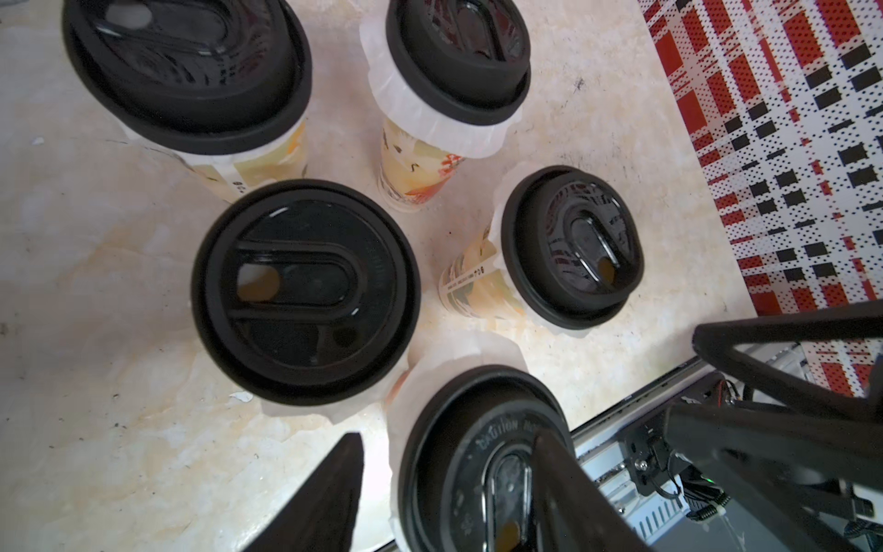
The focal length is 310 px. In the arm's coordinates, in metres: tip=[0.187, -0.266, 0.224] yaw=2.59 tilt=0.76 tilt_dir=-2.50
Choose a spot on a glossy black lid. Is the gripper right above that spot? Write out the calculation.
Glossy black lid: at (571, 246)
Going straight down, the gripper lands at: (414, 420)
Error right in the image ≈ 0.081 m
Error up in the image ≈ 0.077 m
Image right, in the arm's axes = (cos(yaw), sin(yaw)) = (cos(2.59), sin(2.59)) = (-0.852, 0.524)
Image up, in the arm's axes = (-sin(yaw), cos(yaw)) = (-0.524, -0.852)
Move = error right · image right + error up · image up = 0.081 · (-0.852, 0.524) + 0.077 · (-0.524, -0.852) = (-0.109, -0.023) m
Goal = tip + move = (0.187, -0.266) + (-0.109, -0.023) = (0.078, -0.289) m
Distance to move = √((-0.109)² + (-0.023)²) = 0.111 m
Lined up (within 0.02 m)? 0.111 ≥ 0.02, so no
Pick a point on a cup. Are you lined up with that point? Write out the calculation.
Cup: at (200, 75)
Going straight down, the gripper lands at: (414, 420)
Error right in the image ≈ -0.091 m
Error up in the image ≈ 0.126 m
Image right, in the arm's axes = (cos(yaw), sin(yaw)) = (cos(2.59), sin(2.59)) = (-0.852, 0.524)
Image up, in the arm's axes = (-sin(yaw), cos(yaw)) = (-0.524, -0.852)
Move = error right · image right + error up · image up = -0.091 · (-0.852, 0.524) + 0.126 · (-0.524, -0.852) = (0.012, -0.155) m
Goal = tip + move = (0.187, -0.266) + (0.012, -0.155) = (0.199, -0.421) m
Distance to move = √(0.012² + (-0.155)²) = 0.155 m
Lined up (within 0.02 m)? 0.155 ≥ 0.02, so no
